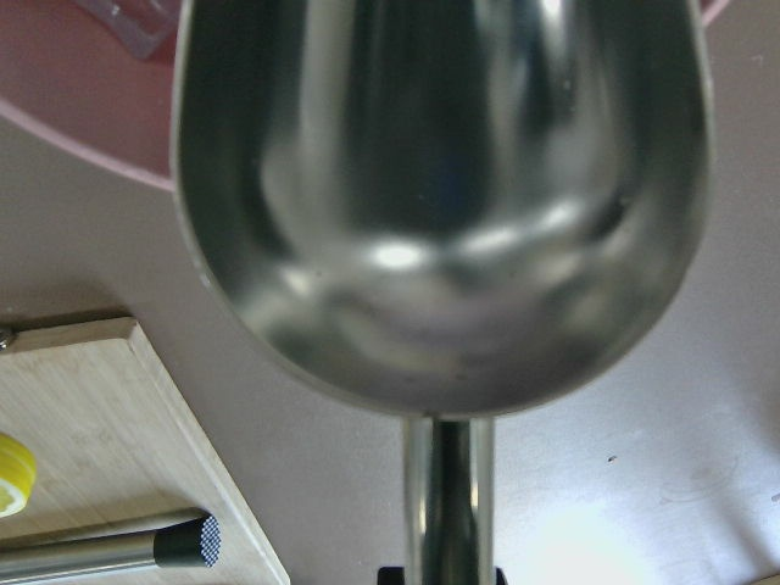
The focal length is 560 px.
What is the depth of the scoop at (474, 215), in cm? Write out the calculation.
Real size ≈ 12.8 cm
Opposite edges: (183, 215), (702, 215)
Size in pixels = 702 - 183 = 519 px
Distance from the camera = focal length * real size / size in pixels = 560 * 12.8 / 519 = 13.8 cm
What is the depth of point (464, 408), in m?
0.119
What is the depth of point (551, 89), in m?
0.133
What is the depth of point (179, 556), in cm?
36.5
